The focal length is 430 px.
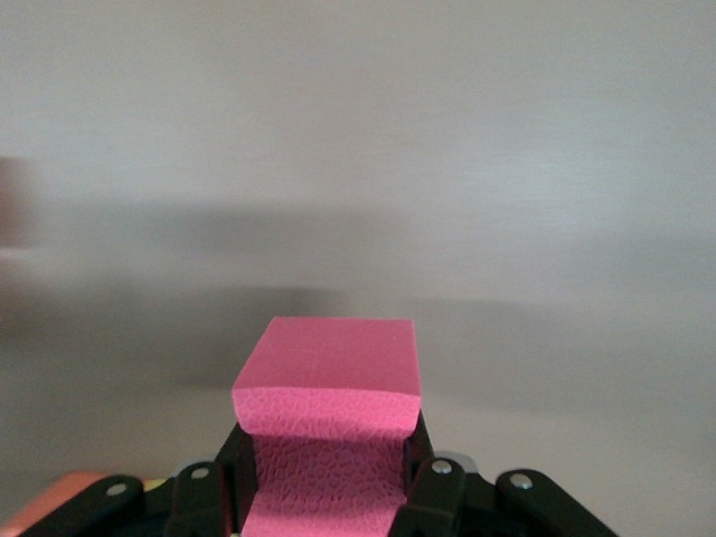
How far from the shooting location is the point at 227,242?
0.291 meters

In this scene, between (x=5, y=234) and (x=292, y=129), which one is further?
(x=5, y=234)

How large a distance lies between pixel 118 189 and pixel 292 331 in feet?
0.656

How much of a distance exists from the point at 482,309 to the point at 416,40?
17.5cm

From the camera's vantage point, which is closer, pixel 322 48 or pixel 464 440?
pixel 322 48

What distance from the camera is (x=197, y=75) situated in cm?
27.6

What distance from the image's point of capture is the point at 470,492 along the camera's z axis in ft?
0.363

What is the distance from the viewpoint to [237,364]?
30.2 cm

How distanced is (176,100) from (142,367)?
0.186 m

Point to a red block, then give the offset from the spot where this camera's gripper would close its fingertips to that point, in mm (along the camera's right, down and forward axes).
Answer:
(330, 386), offset (2, -25, -35)

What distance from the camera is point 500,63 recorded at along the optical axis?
0.867 ft

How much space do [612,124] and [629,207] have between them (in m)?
0.053

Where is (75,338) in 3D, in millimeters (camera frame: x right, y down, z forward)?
(-204, 49, 306)

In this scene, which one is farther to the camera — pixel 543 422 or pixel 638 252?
pixel 543 422

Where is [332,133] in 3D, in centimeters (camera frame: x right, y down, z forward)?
(-1.8, -8.7, 27.6)

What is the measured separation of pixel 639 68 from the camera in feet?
0.853

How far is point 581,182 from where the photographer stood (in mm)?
271

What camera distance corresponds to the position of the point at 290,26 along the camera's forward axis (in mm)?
268
